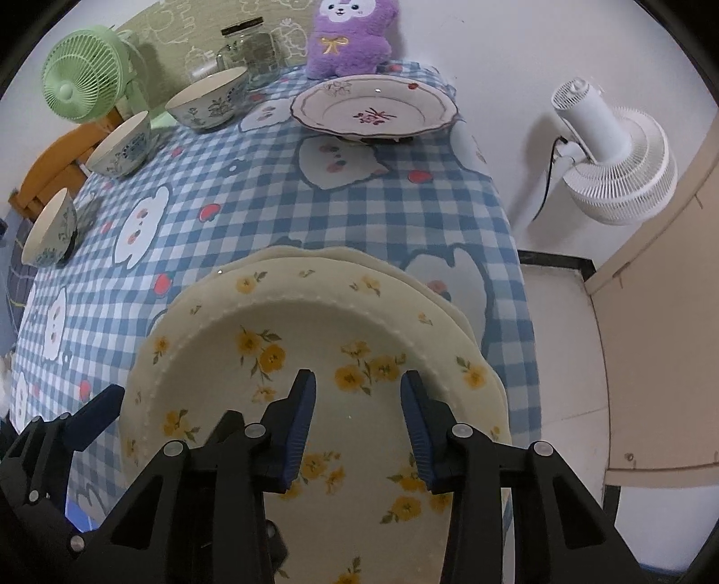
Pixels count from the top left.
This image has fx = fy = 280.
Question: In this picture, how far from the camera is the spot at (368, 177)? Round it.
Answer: about 0.22 m

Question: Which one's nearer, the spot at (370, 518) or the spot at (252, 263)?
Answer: the spot at (370, 518)

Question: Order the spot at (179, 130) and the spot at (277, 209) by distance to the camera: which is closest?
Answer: the spot at (277, 209)

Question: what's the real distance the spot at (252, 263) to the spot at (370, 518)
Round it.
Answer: about 0.15 m

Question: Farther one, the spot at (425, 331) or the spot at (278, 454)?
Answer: the spot at (425, 331)

